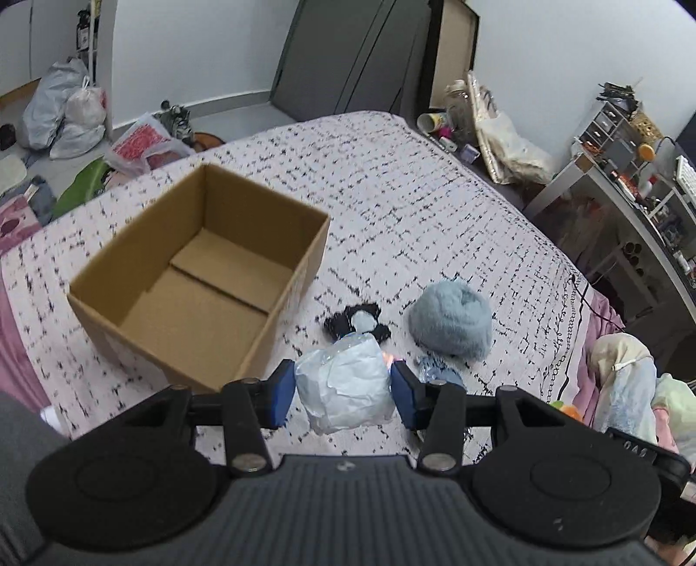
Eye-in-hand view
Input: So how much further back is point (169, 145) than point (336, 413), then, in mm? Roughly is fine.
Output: 809 millimeters
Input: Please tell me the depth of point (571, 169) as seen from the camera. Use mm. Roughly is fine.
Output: 580 millimeters
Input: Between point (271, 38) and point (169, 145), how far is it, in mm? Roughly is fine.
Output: 817 millimeters
